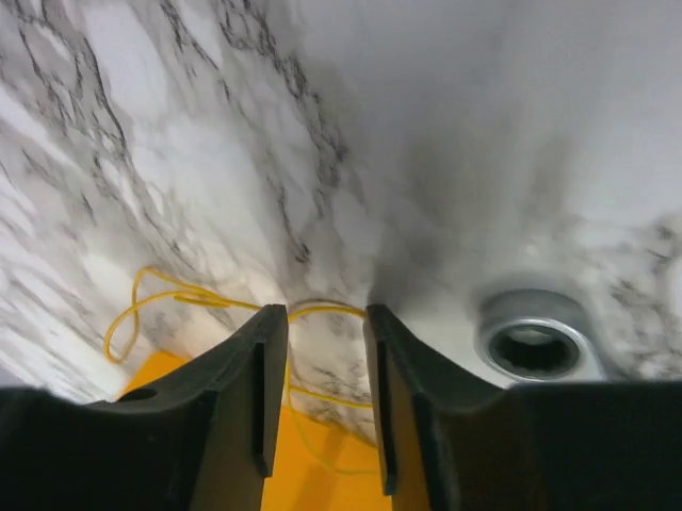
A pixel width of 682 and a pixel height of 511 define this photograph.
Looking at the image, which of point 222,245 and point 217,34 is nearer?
point 217,34

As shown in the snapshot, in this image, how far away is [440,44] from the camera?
8.5 cm

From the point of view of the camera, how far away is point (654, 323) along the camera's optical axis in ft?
0.37

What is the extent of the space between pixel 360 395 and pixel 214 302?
0.262ft

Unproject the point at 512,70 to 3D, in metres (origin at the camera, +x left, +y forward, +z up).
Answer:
(-0.034, 0.084, 0.038)

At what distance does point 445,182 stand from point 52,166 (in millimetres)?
146

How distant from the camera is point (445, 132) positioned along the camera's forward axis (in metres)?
0.10

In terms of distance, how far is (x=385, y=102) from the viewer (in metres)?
0.10

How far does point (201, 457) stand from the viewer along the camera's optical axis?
6.2cm

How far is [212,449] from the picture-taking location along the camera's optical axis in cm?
6.6

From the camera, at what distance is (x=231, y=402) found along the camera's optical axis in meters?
0.08

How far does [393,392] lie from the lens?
0.291ft

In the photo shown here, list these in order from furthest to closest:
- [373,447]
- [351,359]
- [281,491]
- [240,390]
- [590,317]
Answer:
[373,447], [281,491], [351,359], [590,317], [240,390]

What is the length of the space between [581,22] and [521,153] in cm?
2.7

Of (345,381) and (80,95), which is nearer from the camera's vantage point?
(80,95)

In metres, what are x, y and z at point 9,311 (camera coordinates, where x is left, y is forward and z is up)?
(0.231, 0.285, -0.037)

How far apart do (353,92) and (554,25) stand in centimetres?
4.3
